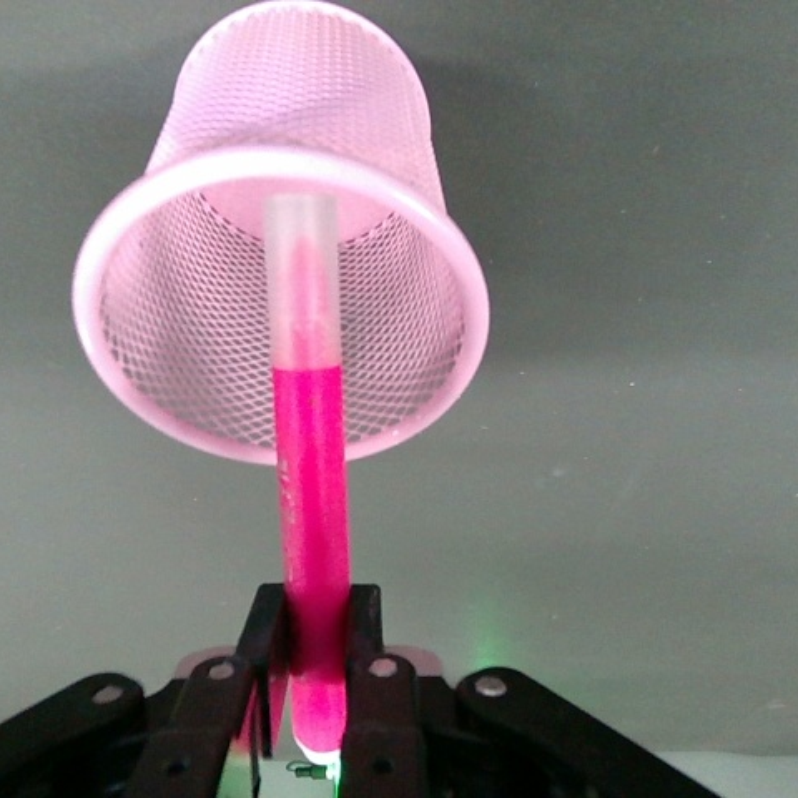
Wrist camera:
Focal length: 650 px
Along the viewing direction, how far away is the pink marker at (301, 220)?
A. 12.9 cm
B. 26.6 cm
A. 12.9 cm
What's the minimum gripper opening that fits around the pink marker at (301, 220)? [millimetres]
15 mm
